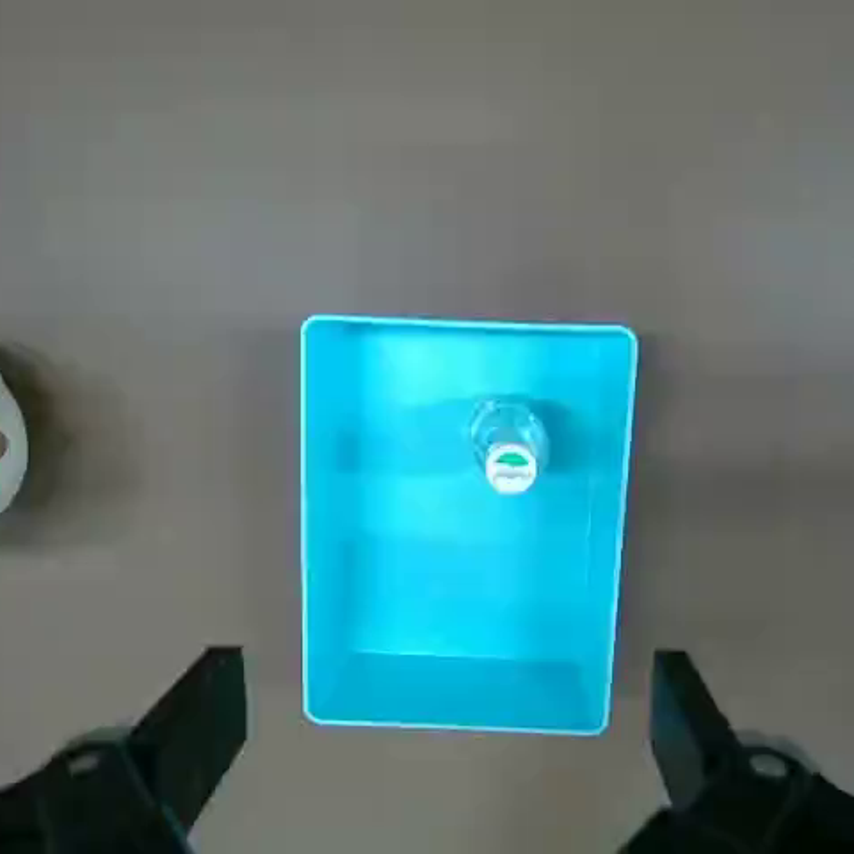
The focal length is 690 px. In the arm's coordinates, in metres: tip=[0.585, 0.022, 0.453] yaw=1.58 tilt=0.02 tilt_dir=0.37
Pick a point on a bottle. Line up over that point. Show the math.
Bottle: at (507, 447)
Going straight down, the gripper lands at: (481, 445)
Error right in the image ~ 0.017 m
Error up in the image ~ 0.004 m
Image right, in the arm's axes = (cos(yaw), sin(yaw)) = (cos(1.58), sin(1.58)) = (-0.009, 1.000)
Image up, in the arm's axes = (-sin(yaw), cos(yaw)) = (-1.000, -0.009)
Move = error right * image right + error up * image up = 0.017 * (-0.009, 1.000) + 0.004 * (-1.000, -0.009) = (-0.004, 0.017) m
New position = tip + move = (0.585, 0.022) + (-0.004, 0.017) = (0.581, 0.039) m
Length of the move = sqrt((-0.004)**2 + 0.017**2) = 0.017 m
Lined up before the move (within 0.02 m)? 0.017 < 0.02, so yes
